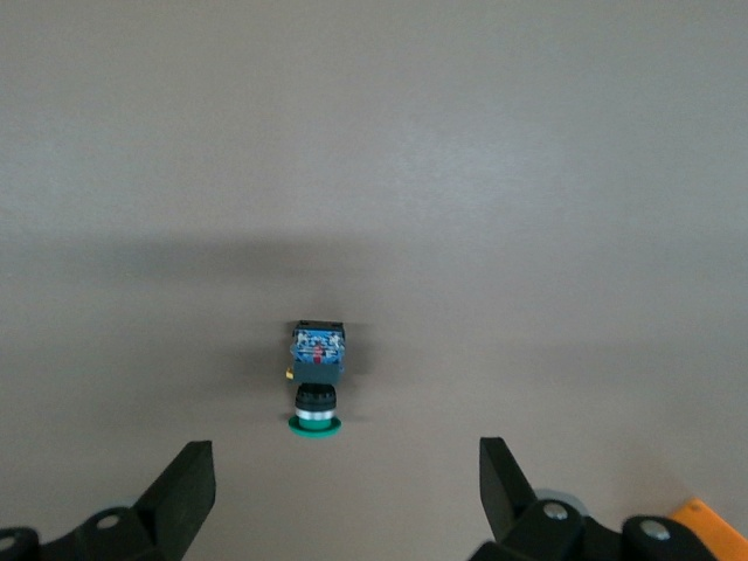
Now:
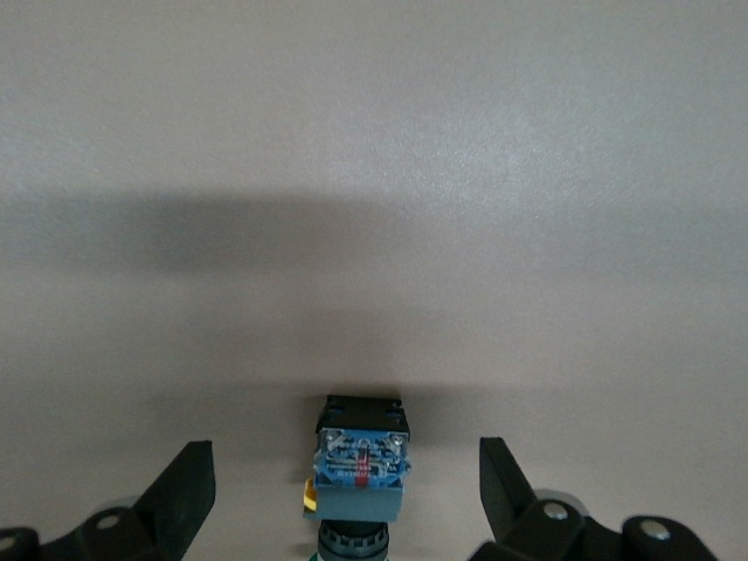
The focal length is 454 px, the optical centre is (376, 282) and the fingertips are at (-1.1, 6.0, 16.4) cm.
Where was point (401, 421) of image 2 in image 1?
[340, 328]
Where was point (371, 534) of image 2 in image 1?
[323, 392]
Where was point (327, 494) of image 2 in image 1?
[299, 368]
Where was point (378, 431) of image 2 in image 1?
[325, 331]
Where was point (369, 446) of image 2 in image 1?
[320, 339]
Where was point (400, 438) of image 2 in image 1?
[338, 335]
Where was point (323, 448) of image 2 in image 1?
[295, 341]
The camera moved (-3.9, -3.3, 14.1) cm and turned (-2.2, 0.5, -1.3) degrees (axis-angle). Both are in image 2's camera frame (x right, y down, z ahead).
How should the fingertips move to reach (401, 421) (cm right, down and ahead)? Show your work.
Match in image 1: (340, 328)
Lens distortion: small
With the camera's turn undone = (340, 328) rotated by (2.2, -0.5, 1.3) degrees = (335, 310)
Disparity in y = 310 − 421 = -111 px
Pixels from centre = 310 − 282 = 28 px
Depth = (focal length × move down − pixels from centre × move ahead) / disparity = (454 × (-3.3) − 28 × 14.1) / (-111) = (-1498.2 − 394.8) / (-111) = -1893 / (-111) = 17.1 cm
Right of the camera = (x − centre x) × depth / focal length = (401 − 376) × 17.1 / 454 = 0.9 cm
Down from the camera = (y − centre y) × depth / focal length = (421 − 282) × 17.1 / 454 = 5.2 cm
Offset = (right, down, depth) − fingertips = (0.9, 5.2, 17.1) − (-1.1, 6.0, 16.4) = (2.0, -0.8, 0.7) cm
Between the fingers? maybe
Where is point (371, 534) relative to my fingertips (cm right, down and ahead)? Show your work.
Match in image 1: (323, 392)
Lens distortion: small
With the camera's turn undone = (323, 392) rotated by (2.2, -0.5, 1.3) degrees = (317, 373)
Disparity in y = 373 − 534 = -161 px
Pixels from centre = 373 − 282 = 91 px
Depth = (focal length × move down − pixels from centre × move ahead) / disparity = (454 × (-3.3) − 91 × 14.1) / (-161) = (-1498.2 − 1283.1) / (-161) = -2781.3 / (-161) = 17.3 cm
Right of the camera = (x − centre x) × depth / focal length = (371 − 376) × 17.3 / 454 = -0.2 cm
Down from the camera = (y − centre y) × depth / focal length = (534 − 282) × 17.3 / 454 = 9.6 cm
Offset = (right, down, depth) − fingertips = (-0.2, 9.6, 17.3) − (-1.1, 6.0, 16.4) = (0.9, 3.6, 0.9) cm
Between the fingers? no
